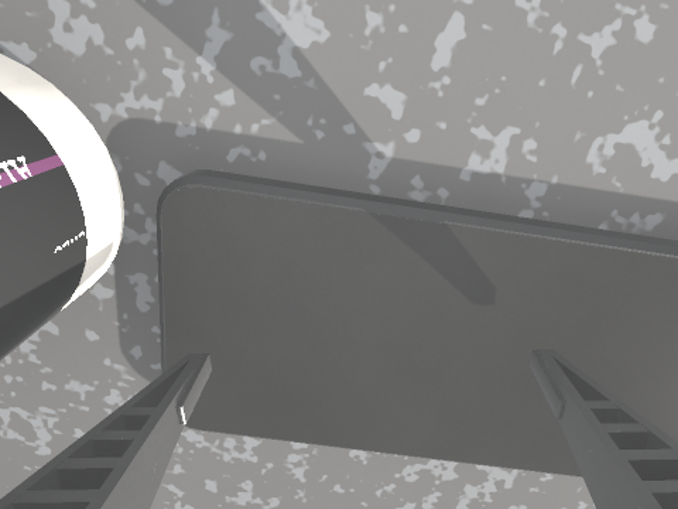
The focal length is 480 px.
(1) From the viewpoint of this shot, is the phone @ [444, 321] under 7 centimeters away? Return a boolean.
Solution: false
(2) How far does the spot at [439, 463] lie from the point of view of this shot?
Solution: Somewhere near 13.6 centimeters.
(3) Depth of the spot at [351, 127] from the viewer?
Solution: 10.0 centimeters or so.
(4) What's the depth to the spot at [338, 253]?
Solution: It's 10.3 centimeters away.
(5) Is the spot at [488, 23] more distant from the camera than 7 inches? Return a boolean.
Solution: false
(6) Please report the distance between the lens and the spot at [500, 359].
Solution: About 11.1 centimeters from the camera.
